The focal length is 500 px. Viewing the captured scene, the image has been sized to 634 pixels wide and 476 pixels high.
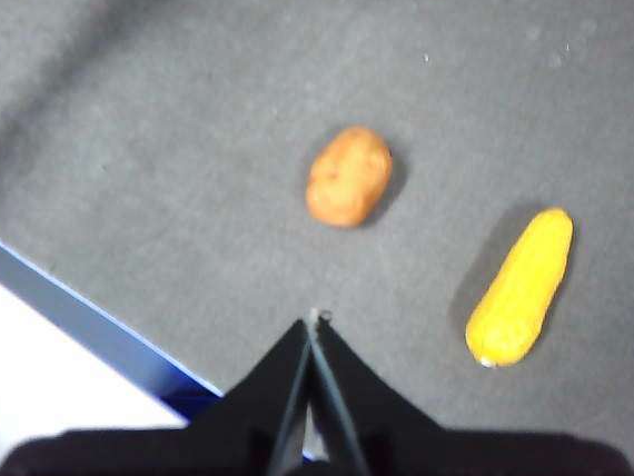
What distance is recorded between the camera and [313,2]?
555mm

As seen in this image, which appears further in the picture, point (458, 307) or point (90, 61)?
point (90, 61)

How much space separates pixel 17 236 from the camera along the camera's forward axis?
487 mm

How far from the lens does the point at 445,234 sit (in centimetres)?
43.1

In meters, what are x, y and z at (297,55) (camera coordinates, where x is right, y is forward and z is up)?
(-0.021, 0.530, 0.194)

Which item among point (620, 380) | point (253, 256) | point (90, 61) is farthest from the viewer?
point (90, 61)

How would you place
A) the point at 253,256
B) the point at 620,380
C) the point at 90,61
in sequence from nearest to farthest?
the point at 620,380 → the point at 253,256 → the point at 90,61

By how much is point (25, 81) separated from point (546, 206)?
22.24 inches

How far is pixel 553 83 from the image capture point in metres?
0.474

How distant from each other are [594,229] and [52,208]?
49.5 centimetres

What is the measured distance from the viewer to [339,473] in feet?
0.245

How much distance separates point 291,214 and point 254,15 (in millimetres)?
254

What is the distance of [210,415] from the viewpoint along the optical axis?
0.084 meters

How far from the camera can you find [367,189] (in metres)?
0.407

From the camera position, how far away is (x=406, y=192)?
0.451 m

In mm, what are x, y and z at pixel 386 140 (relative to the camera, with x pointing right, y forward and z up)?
(66, 475, 92)

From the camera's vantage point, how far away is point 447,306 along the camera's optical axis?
0.407m

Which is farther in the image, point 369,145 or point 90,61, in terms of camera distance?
point 90,61

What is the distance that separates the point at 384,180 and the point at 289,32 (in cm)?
23.1

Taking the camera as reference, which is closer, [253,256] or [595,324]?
[595,324]

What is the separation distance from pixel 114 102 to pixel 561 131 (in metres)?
0.448

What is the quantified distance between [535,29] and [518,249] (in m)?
0.254

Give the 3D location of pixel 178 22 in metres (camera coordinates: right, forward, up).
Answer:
(-0.158, 0.571, 0.246)
